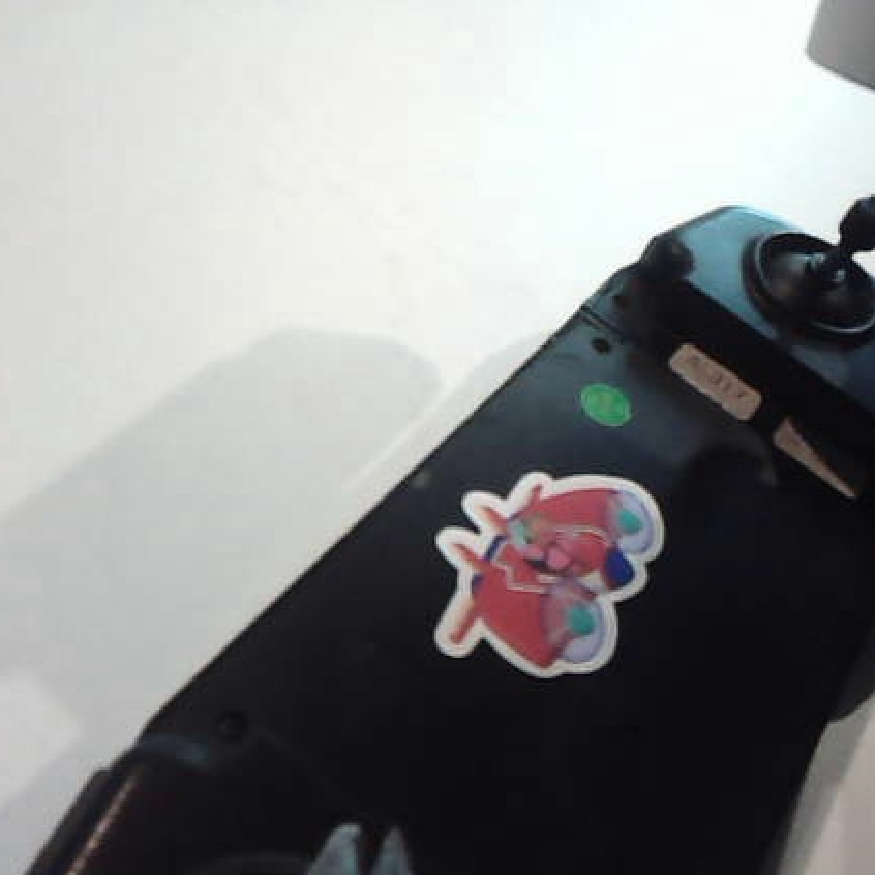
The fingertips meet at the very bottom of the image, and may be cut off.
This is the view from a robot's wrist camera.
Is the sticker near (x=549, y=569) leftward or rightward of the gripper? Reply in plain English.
To reach the sticker near (x=549, y=569), the hand has to go right.
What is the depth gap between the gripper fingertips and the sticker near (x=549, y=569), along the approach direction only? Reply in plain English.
Only counting the approach direction, the sticker near (x=549, y=569) is forward of the fingertip plane by 2.4 inches.
